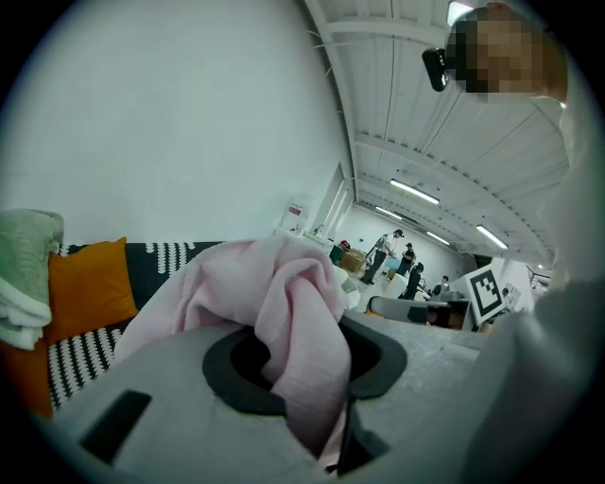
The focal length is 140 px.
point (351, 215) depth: 598 centimeters
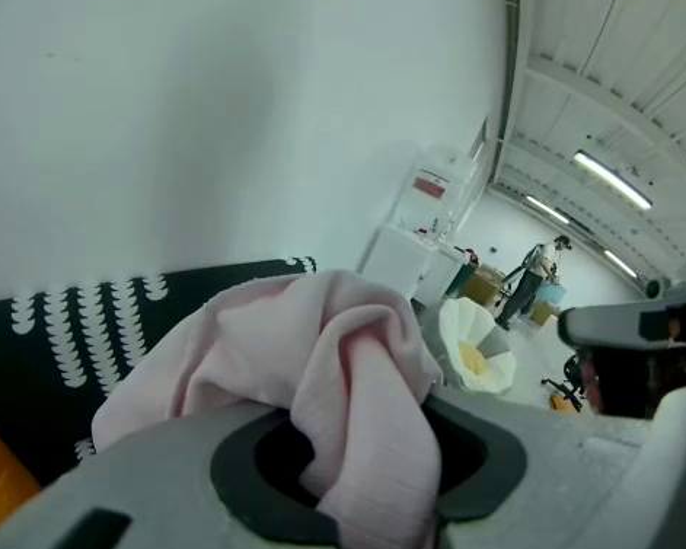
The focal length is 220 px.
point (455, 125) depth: 124 centimeters
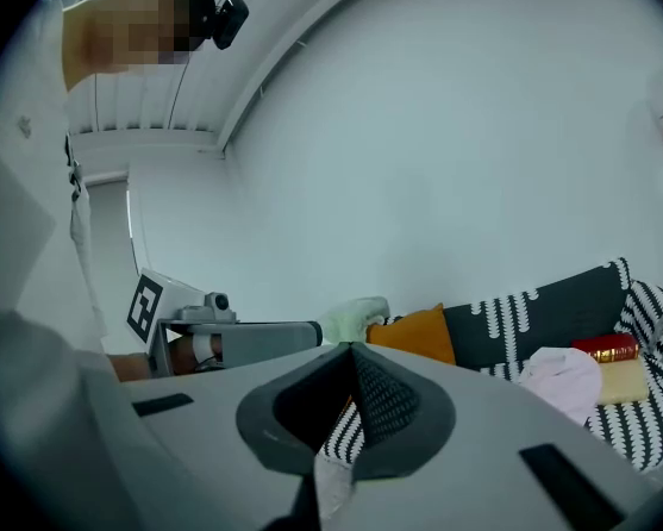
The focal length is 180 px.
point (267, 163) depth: 141 centimeters
